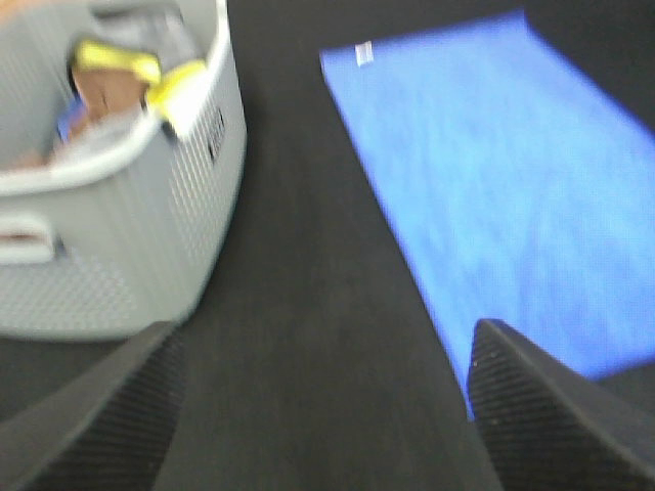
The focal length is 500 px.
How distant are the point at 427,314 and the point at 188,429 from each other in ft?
0.714

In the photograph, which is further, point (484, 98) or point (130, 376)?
point (484, 98)

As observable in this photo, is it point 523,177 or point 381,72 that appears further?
point 381,72

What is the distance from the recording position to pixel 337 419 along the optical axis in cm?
38.8

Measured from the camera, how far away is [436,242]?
0.504 metres

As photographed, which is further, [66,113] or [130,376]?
[66,113]

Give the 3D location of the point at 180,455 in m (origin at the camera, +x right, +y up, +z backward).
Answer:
(-0.107, -0.172, -0.377)

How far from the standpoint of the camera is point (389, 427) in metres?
0.383

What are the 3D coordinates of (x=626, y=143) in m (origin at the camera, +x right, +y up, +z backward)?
(0.347, 0.092, -0.587)

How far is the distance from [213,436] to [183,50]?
431 mm

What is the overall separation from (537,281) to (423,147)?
8.52 inches

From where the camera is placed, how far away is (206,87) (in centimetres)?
44.9

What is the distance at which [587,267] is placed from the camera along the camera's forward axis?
1.553 ft

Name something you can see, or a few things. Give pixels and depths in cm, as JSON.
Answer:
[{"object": "basket", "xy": [113, 235], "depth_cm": 36.2}, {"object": "towel", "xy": [500, 184], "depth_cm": 55.6}]

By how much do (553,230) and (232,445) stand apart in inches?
14.10

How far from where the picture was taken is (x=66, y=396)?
0.083 meters

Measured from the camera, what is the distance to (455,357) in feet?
1.373

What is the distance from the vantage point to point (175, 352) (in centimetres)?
11.4
